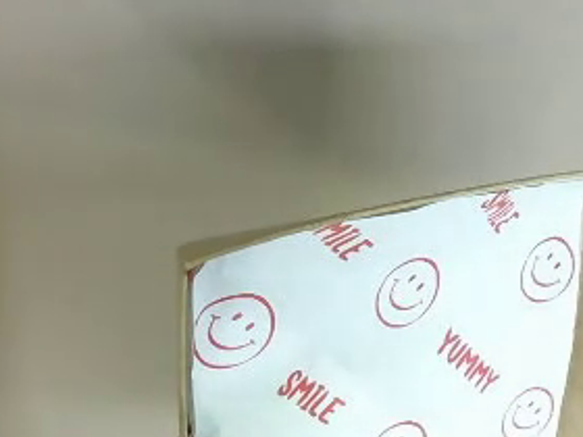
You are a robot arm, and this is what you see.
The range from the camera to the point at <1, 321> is 31.0cm.
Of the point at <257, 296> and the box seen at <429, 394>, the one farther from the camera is the box seen at <429, 394>.
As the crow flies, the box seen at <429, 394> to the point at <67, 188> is 18.1cm.
